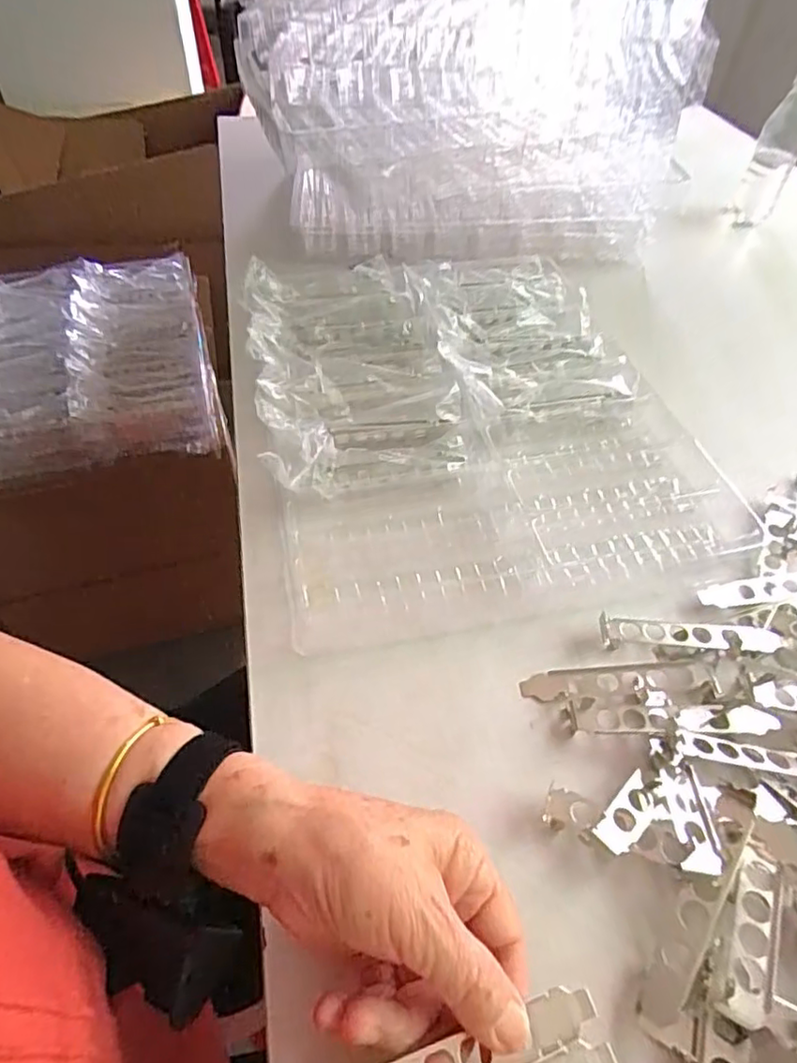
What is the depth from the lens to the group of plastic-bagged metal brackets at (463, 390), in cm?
57.3
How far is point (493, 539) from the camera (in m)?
0.454
